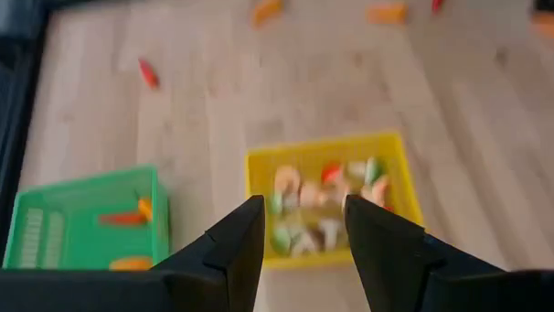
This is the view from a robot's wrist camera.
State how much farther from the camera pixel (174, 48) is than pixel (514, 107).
Around 0.096 m deeper.
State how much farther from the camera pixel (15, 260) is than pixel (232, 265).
Around 0.224 m deeper.
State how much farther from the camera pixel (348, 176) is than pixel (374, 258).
Around 0.235 m deeper.
